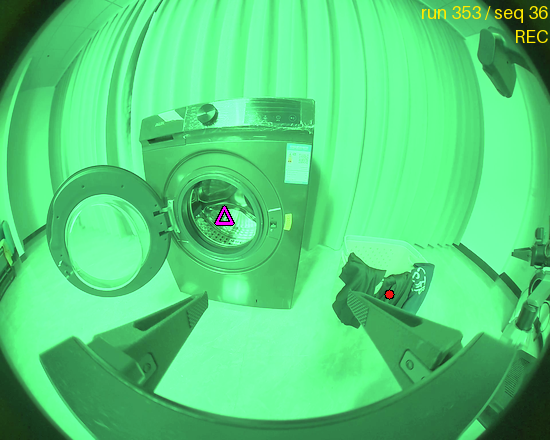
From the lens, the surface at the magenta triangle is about 31 in away.
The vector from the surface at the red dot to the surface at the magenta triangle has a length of 33 in.
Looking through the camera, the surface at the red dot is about 16 in away.
